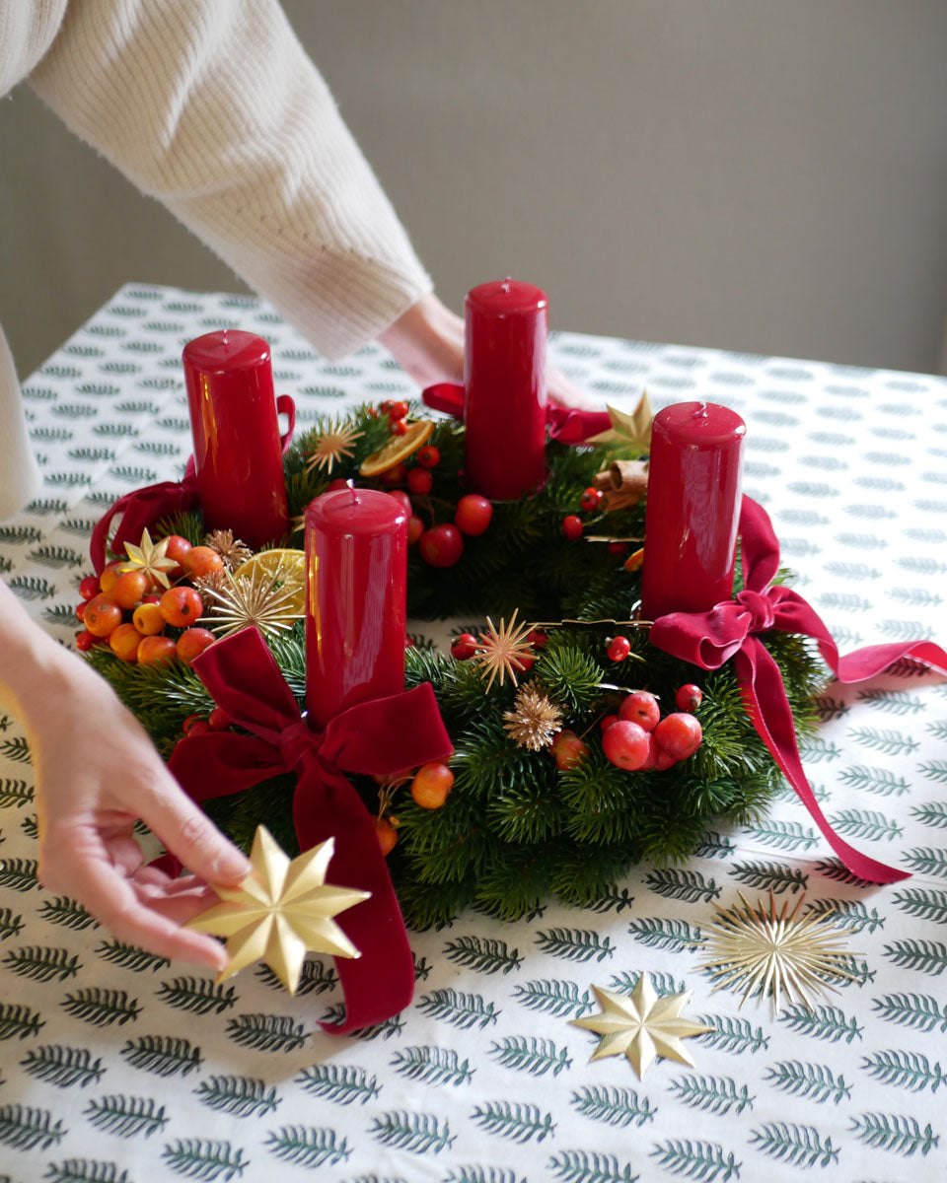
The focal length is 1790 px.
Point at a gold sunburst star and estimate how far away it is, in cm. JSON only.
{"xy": [280, 911], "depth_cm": 86.4}
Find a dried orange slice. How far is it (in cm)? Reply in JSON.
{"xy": [398, 449], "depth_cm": 119.8}
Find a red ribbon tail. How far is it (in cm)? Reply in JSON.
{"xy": [366, 918], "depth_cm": 93.3}
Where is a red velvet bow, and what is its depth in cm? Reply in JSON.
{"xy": [321, 795], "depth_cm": 95.8}
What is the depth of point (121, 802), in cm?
89.4
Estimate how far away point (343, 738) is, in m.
0.955
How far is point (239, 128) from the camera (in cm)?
128.0
